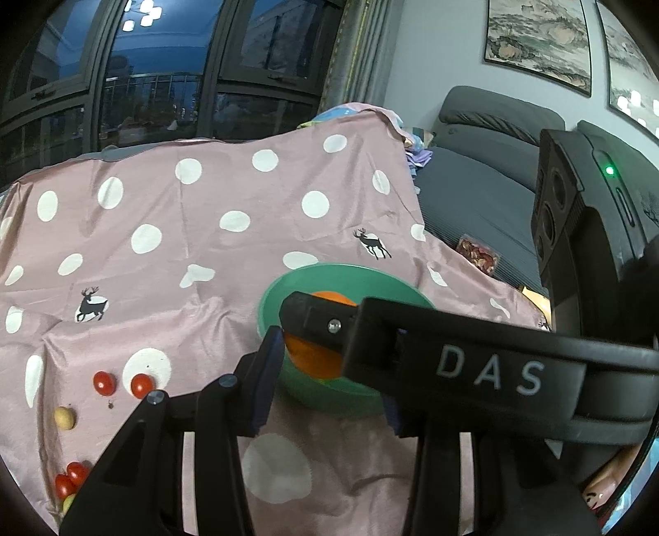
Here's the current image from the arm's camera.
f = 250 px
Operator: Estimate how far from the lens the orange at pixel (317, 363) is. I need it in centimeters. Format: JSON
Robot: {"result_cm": 11.0}
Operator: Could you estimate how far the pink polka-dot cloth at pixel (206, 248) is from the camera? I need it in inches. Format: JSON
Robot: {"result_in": 17.2}
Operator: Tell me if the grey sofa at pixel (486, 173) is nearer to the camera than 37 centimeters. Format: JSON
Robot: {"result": false}
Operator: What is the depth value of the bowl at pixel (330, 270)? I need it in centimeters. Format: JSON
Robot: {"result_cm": 33.5}
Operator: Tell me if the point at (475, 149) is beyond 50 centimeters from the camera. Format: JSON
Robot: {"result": true}
